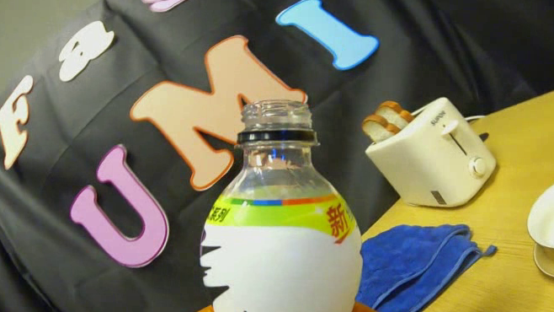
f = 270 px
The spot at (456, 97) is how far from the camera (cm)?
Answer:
71.8
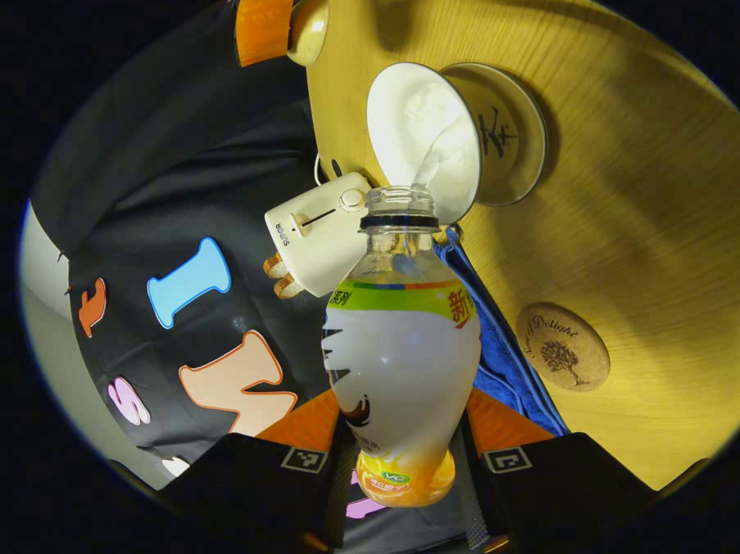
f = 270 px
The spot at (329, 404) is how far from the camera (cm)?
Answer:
9.6
